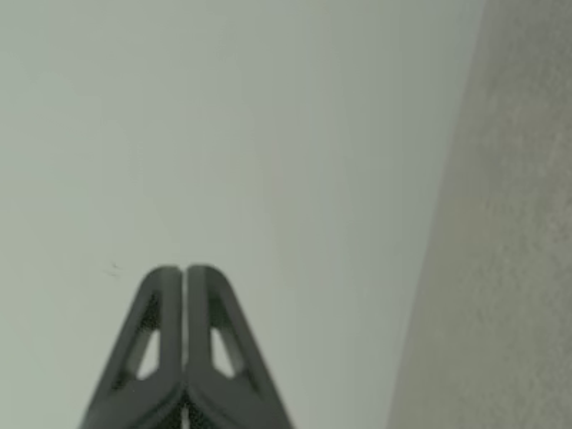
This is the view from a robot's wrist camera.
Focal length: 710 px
**Question:** I'm wondering how far pixel column 96, row 6 is from pixel column 458, row 411. Report lengths in millimeters. Roughly is fine. Tell me briefly.
**Answer:** The distance of pixel column 458, row 411 from pixel column 96, row 6 is about 393mm.

**Question:** I'm wondering how far pixel column 541, row 395 is from pixel column 511, row 152. Report lengths in millimeters. Roughly is fine. Tell me briefly.
**Answer:** The distance of pixel column 511, row 152 from pixel column 541, row 395 is about 100mm.

**Question:** I'm wondering how far pixel column 270, row 189 is from pixel column 548, row 5. Report lengths in millimeters. Roughly is fine. Tell me briefly.
**Answer:** The distance of pixel column 548, row 5 from pixel column 270, row 189 is about 354mm.

